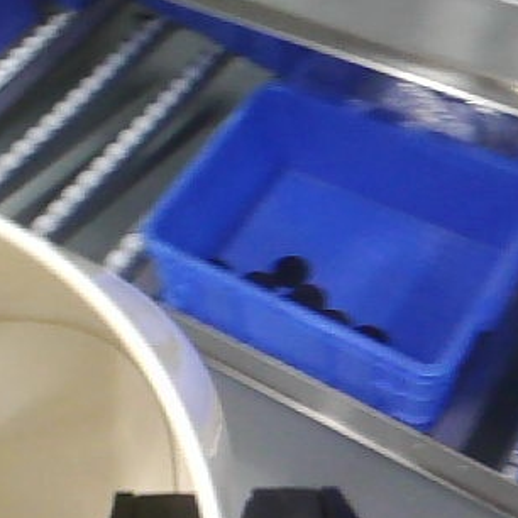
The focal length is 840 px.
If you cut the photo in half but wanted to keep the crate located at (344, 251), which half would you keep, left or right? right
If you stood in front of the camera facing into its lens, which hand would be on the side of the crate located at (344, 251): right or left? left
